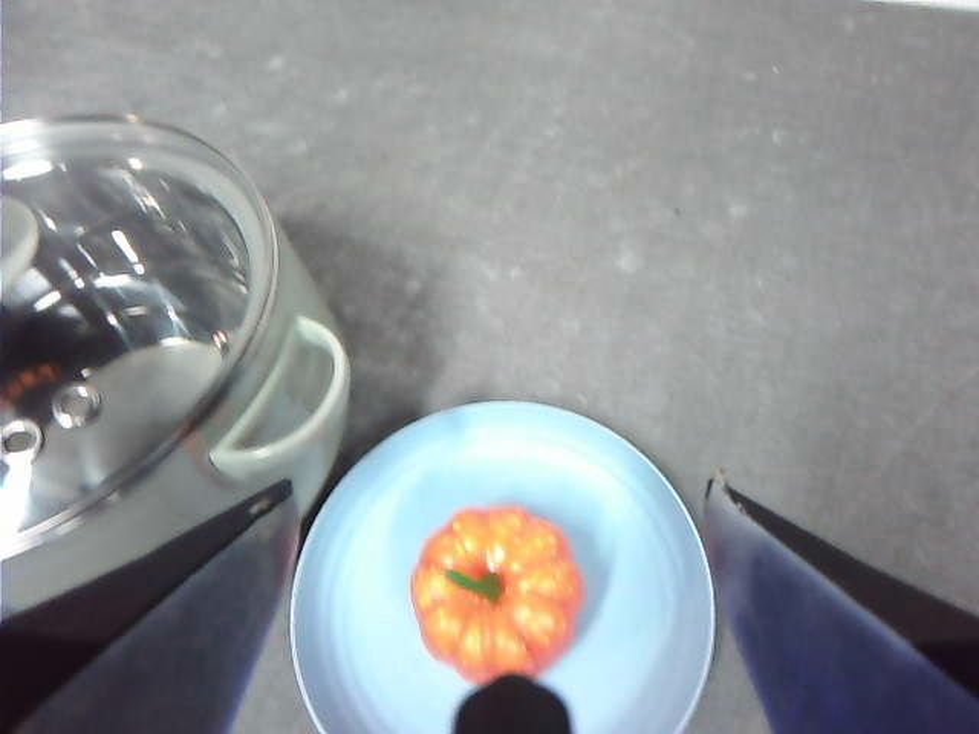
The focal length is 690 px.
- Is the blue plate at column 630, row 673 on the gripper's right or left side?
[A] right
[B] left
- A
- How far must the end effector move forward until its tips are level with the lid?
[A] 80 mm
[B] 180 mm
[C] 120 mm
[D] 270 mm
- D
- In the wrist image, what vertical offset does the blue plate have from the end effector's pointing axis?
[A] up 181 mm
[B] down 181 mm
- B
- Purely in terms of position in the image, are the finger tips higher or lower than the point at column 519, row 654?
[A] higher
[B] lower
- A
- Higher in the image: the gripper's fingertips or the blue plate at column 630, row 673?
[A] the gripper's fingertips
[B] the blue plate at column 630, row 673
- A
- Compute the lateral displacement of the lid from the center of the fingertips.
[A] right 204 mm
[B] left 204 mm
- B
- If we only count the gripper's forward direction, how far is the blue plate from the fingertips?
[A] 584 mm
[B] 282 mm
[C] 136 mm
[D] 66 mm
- C
